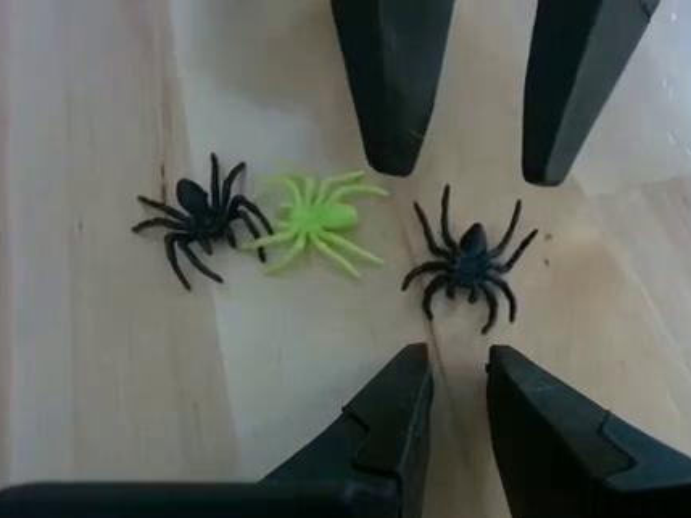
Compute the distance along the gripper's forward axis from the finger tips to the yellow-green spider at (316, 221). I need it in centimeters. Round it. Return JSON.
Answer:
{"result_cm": 2}
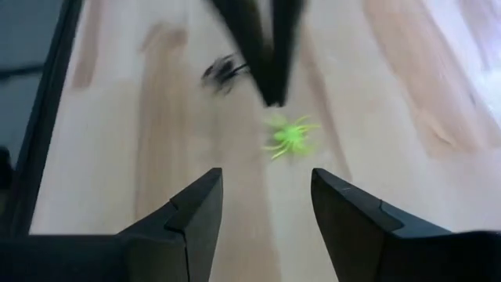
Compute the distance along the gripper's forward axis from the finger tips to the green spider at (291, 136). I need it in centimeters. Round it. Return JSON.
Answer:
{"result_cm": 5}
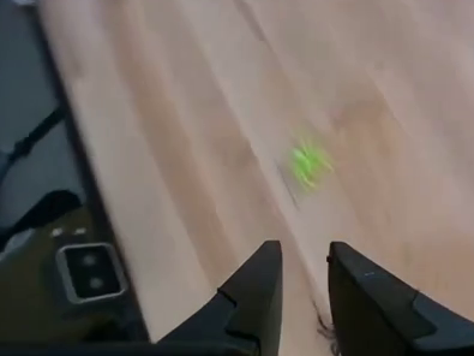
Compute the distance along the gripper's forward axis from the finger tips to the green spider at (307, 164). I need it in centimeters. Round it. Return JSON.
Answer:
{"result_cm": 14}
